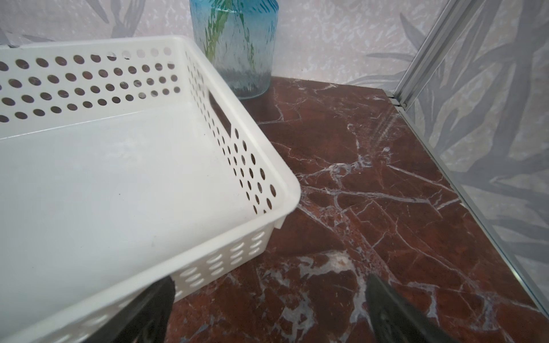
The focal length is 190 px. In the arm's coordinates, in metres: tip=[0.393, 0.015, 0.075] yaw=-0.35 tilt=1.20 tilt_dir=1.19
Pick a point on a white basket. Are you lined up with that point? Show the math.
White basket: at (138, 181)
Going straight down, the gripper lands at: (260, 309)
Offset right in the picture ~ -0.131 m
Offset up in the picture ~ 0.099 m
Picture right, in the arm's axes = (cos(yaw), sin(yaw)) = (cos(-0.35), sin(-0.35)) = (0.939, -0.343)
Picture up, in the arm's axes = (-sin(yaw), cos(yaw)) = (0.343, 0.939)
Move = offset right * picture right + offset up * picture up = -0.131 * (0.939, -0.343) + 0.099 * (0.343, 0.939) = (-0.089, 0.138) m
New position = tip + move = (0.393, 0.015) + (-0.089, 0.138) = (0.304, 0.153) m
Distance to move = sqrt((-0.089)**2 + 0.138**2) = 0.164 m
Lined up (within 0.02 m)? 0.164 >= 0.02, so no
